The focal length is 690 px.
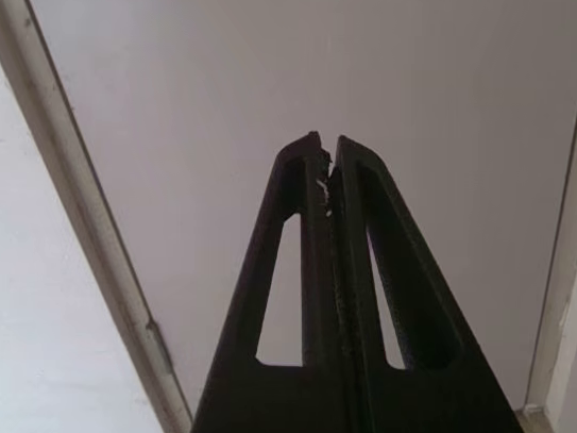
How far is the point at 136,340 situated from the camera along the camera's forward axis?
0.921 meters

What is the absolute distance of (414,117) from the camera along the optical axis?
0.701 meters

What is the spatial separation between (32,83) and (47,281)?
0.838ft

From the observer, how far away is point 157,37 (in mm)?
630

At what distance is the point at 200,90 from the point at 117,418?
56.2 cm

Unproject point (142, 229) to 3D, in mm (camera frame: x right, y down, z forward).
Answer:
(-170, 14, 798)

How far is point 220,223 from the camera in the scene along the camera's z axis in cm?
79.6

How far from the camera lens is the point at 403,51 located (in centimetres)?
65.1

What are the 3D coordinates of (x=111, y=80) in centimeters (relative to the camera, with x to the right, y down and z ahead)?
(-17.2, -13.2, 65.9)

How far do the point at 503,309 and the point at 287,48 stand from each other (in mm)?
480

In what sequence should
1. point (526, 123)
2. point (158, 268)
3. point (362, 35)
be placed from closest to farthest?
point (362, 35)
point (526, 123)
point (158, 268)

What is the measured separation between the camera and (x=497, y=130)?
71.9cm

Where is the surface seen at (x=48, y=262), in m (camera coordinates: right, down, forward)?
(-0.275, 0.051, 0.783)

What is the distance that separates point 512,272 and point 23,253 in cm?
58.5

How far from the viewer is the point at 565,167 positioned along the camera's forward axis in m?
0.757

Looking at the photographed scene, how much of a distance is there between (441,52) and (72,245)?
44.2cm

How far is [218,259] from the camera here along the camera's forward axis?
834 mm

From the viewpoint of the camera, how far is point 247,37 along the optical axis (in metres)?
0.633

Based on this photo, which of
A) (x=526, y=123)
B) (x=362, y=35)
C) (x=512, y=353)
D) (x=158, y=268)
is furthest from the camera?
(x=512, y=353)

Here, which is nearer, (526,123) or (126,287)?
(526,123)

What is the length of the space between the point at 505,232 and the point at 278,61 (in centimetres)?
35.2

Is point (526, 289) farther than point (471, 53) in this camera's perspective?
Yes

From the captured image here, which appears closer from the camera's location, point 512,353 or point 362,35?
point 362,35
